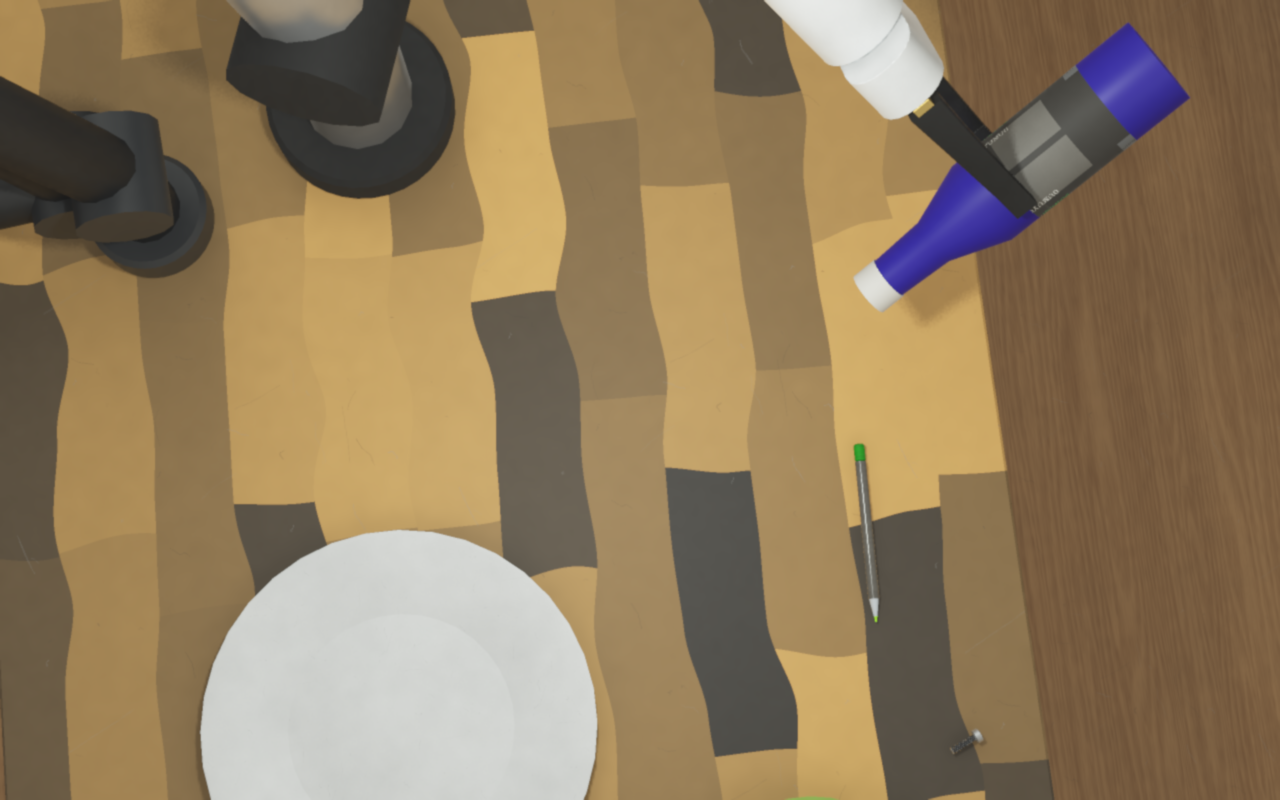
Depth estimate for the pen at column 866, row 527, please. Maybe 1.37 m.
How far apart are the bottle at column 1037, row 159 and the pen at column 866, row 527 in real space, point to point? Looks like 0.29 m.
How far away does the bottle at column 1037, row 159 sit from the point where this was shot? 1.23 m or so.
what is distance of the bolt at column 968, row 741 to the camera Roughly 1.34 m.
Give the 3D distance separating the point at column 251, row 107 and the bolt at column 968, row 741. Around 0.67 m.
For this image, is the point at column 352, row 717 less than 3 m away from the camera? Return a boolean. true
